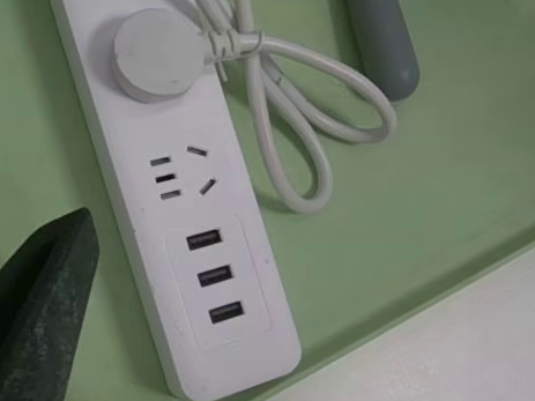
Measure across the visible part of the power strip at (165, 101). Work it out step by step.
Actual size ≈ 5.0 cm
Opposite edges: (89, 125), (219, 85)
Size in pixels = √((219 - 89)² + (125 - 85)²) = 136 px
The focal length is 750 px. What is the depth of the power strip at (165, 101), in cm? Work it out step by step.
Distance from the camera = focal length · actual size / size in pixels = 750 · 5.0 / 136 = 27.6 cm
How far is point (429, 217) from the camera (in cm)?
34.3
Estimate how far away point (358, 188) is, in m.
0.333
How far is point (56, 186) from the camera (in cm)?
28.7
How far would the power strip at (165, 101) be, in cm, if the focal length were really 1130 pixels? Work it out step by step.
Distance from the camera = focal length · actual size / size in pixels = 1130 · 5.0 / 136 = 41.5 cm
